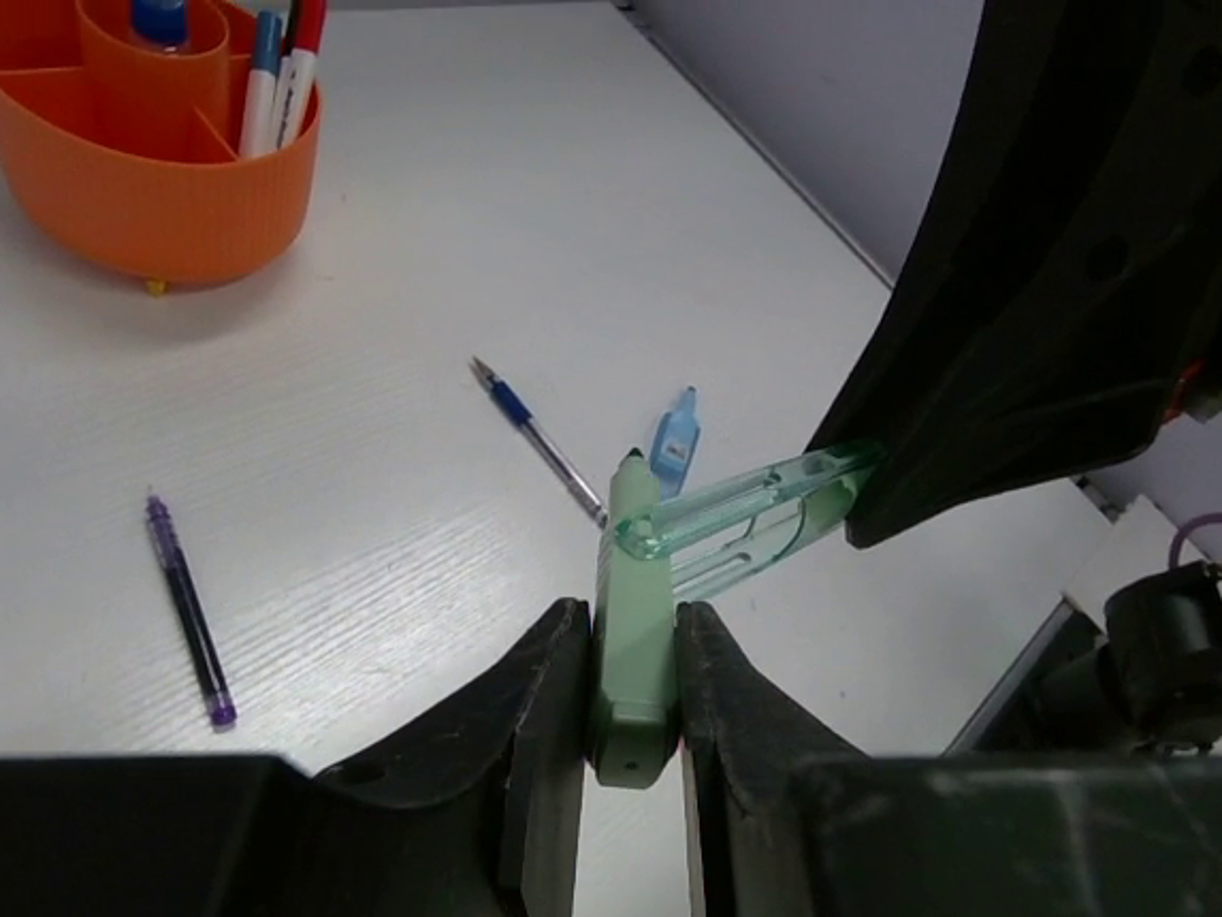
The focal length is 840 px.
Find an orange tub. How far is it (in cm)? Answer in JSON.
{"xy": [114, 133], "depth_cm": 40.0}
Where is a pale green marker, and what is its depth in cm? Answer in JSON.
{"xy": [634, 713], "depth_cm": 11.4}
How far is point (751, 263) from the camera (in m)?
0.684
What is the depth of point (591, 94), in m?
0.715
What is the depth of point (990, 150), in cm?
17.5
